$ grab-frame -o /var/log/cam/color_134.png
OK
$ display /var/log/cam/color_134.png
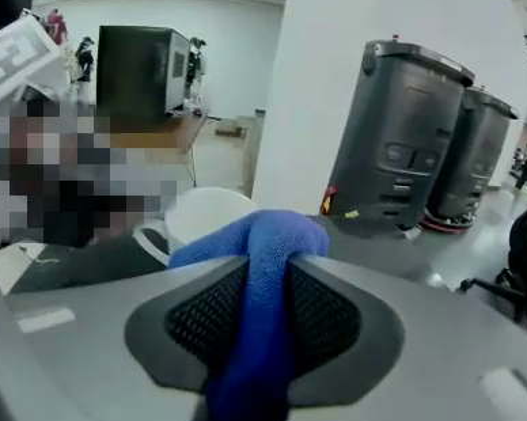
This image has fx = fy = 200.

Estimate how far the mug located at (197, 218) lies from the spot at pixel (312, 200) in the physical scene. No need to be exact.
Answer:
That's roughly 2 feet.
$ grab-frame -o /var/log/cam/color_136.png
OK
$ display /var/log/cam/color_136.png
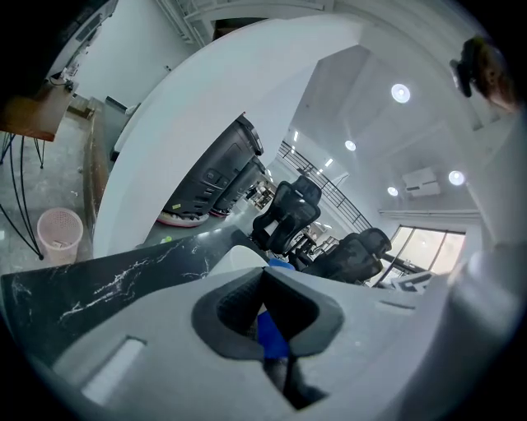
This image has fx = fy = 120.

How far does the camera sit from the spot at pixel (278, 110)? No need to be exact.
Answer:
Close to 7 feet.
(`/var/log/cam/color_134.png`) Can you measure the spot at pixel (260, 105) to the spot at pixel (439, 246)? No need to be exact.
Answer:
Roughly 12 feet.
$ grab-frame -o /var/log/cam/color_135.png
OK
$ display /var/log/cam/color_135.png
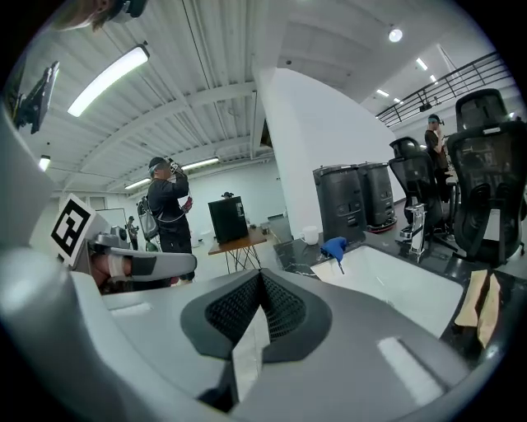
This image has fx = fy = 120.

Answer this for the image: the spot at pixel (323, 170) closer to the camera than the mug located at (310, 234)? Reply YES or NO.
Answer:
NO
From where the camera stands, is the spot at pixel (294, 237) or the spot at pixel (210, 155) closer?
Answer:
The spot at pixel (294, 237) is closest.
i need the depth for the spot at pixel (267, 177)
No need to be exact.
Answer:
15 feet or so.
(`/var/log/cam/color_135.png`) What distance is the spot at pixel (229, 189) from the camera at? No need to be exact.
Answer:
Close to 14 feet.
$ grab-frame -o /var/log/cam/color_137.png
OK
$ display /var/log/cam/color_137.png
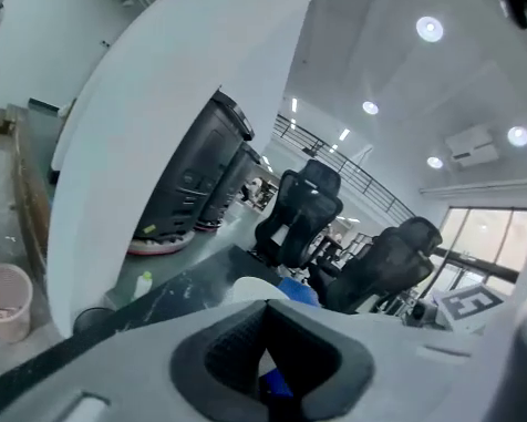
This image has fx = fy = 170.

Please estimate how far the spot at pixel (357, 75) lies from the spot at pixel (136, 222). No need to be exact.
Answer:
Roughly 23 feet in a straight line.
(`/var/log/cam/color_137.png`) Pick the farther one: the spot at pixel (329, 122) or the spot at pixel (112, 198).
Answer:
the spot at pixel (329, 122)
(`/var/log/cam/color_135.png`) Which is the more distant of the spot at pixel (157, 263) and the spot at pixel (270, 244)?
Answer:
The spot at pixel (270, 244) is the more distant one.
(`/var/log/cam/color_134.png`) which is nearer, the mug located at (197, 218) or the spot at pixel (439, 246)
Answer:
That would be the mug located at (197, 218).
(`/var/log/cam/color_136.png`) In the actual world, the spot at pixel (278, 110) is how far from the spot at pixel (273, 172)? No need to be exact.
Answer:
Best guess: 15 feet.
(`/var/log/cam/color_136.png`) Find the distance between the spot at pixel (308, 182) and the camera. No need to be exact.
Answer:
Depth: 4 feet.
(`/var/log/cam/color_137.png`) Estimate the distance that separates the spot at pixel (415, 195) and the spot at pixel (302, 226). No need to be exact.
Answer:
That's roughly 26 feet.
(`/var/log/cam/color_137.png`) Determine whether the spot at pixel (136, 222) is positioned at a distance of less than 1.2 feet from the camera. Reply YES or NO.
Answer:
NO
